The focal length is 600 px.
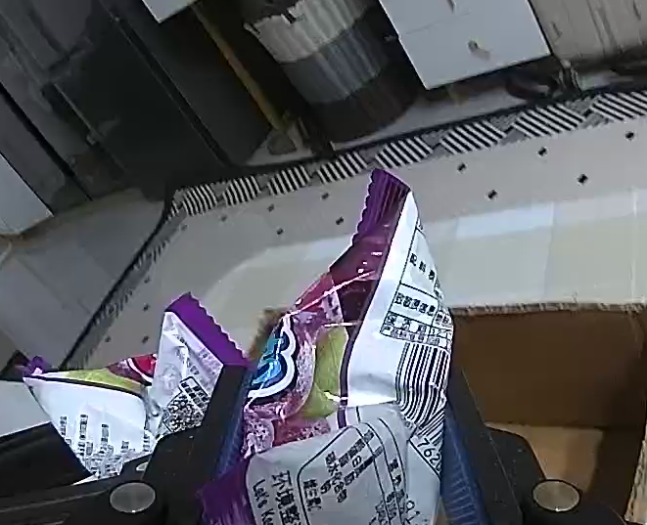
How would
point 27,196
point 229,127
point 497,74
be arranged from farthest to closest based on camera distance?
point 27,196 → point 229,127 → point 497,74

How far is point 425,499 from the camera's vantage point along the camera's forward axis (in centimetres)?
10.3

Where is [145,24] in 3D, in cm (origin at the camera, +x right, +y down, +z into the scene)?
(-66.0, -86.7, 202.0)

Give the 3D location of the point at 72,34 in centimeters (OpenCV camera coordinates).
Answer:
(-100.7, -89.9, 213.0)

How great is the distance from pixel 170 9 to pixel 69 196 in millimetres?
1715

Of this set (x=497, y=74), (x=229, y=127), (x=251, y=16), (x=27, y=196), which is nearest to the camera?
(x=497, y=74)

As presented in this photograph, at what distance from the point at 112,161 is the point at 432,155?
1.717 metres

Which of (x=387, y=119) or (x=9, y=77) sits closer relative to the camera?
(x=387, y=119)

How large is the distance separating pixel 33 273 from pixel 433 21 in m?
2.480

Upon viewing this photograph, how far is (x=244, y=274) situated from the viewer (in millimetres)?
621

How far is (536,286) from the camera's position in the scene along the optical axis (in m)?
0.396

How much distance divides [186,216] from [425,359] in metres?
2.298

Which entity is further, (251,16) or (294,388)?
(251,16)

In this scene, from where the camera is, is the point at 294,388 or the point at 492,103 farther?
the point at 492,103

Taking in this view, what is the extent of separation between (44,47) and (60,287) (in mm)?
1093

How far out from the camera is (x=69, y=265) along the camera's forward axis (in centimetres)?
273.8

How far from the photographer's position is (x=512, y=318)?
250 millimetres

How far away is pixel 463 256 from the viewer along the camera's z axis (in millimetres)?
459

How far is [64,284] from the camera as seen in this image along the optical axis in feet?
8.537

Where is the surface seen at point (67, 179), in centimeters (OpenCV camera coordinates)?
(-140.2, -44.3, 305.5)

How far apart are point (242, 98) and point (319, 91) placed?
0.533 meters

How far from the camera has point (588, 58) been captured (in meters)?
1.432

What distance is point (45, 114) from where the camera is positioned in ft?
8.842
